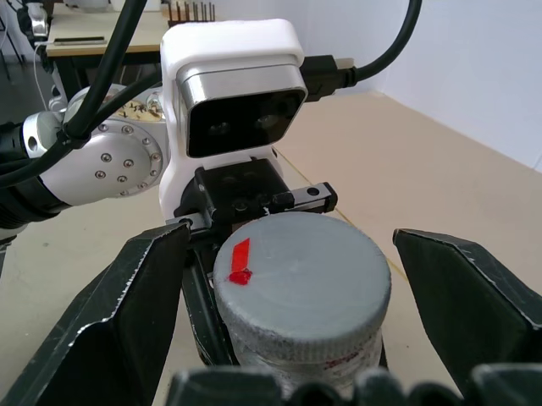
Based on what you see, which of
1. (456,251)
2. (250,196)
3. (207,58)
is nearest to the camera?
(456,251)

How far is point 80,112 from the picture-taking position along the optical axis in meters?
0.13

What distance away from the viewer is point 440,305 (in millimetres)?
78

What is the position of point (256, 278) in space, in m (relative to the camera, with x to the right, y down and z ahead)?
(-0.003, 0.020, 0.090)

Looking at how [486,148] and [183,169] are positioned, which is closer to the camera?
[183,169]

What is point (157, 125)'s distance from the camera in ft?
0.65

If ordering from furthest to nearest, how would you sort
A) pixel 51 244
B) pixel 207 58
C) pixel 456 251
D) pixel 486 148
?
pixel 486 148 > pixel 51 244 > pixel 207 58 > pixel 456 251

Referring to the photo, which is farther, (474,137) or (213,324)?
(474,137)

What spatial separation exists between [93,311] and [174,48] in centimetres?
8.0

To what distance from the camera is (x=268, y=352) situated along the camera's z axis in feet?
0.26

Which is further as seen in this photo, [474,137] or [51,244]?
[474,137]

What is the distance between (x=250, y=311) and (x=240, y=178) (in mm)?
77

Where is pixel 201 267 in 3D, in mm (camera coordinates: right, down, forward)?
(-25, 25, 129)

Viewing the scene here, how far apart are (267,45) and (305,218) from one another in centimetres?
5.7

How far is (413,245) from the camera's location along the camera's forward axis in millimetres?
90

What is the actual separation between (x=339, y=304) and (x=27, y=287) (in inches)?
14.46

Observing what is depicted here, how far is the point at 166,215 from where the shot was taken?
174mm

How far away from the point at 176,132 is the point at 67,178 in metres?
0.10

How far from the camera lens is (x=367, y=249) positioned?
9.8 centimetres

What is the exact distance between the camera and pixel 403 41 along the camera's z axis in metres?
0.15

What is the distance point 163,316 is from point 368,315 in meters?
0.05

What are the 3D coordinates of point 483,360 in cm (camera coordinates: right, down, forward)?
(4.3, 3.1, 6.6)

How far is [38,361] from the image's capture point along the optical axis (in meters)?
0.05
